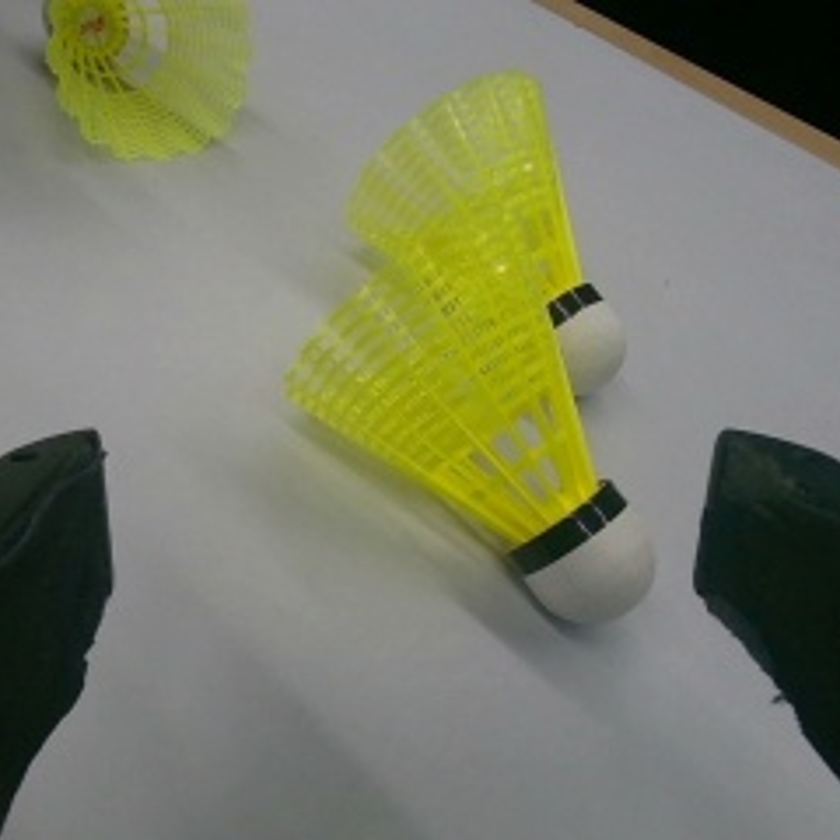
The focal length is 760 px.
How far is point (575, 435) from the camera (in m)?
0.150
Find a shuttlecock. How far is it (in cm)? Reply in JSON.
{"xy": [148, 57], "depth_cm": 25.8}
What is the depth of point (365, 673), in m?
0.148
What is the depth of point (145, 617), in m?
0.147
